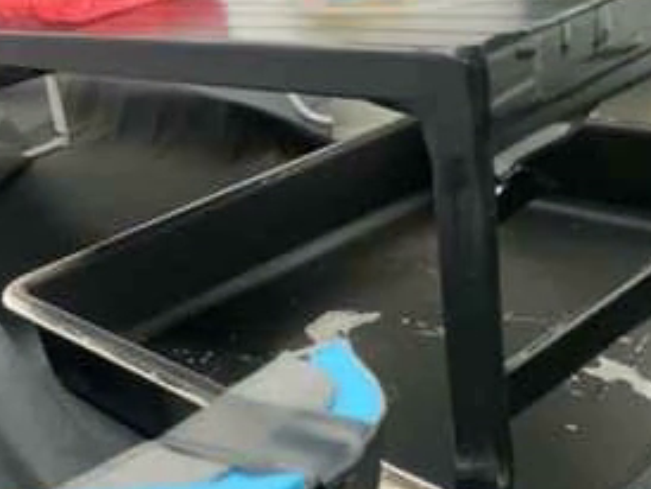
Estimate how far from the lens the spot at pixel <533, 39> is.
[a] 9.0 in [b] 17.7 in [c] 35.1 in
a
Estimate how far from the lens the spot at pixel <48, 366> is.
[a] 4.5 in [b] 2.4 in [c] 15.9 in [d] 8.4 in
c
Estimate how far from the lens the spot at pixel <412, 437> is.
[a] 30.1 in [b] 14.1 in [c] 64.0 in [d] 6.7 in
b
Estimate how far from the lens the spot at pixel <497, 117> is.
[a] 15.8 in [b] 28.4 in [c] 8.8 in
c
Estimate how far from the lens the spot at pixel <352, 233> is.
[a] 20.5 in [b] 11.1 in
a
